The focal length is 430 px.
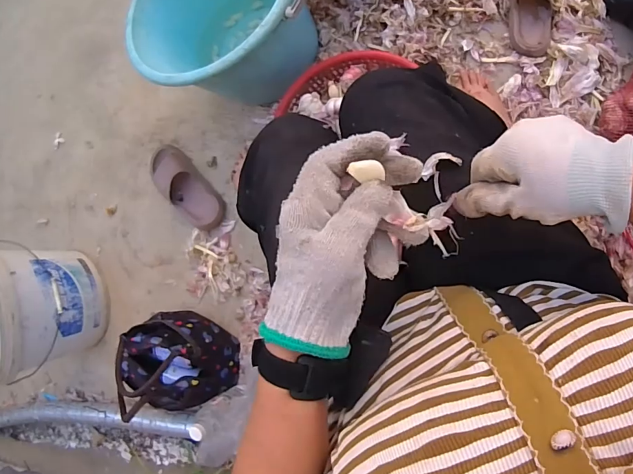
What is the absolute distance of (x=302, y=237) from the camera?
0.862 ft

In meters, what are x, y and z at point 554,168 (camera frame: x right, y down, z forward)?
(0.146, -0.044, 0.232)

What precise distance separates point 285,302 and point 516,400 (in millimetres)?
153

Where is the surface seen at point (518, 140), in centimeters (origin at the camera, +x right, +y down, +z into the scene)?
(12.9, -6.4, 24.9)

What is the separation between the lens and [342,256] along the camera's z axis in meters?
0.255

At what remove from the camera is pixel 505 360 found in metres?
0.218

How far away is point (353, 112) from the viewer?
0.420 meters

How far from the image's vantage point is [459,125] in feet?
1.295

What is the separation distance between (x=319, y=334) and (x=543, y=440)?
15.5 cm

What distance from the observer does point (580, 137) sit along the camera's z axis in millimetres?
233

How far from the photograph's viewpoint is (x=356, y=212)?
264 mm

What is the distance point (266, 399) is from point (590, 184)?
0.856 feet

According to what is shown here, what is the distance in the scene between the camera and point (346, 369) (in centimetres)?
31.6

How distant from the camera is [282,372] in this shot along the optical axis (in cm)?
28.6

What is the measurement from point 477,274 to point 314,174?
0.178 metres

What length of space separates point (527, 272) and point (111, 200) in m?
0.967

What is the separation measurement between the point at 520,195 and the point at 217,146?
78.5 centimetres

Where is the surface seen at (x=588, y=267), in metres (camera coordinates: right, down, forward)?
(0.248, 0.029, 0.331)
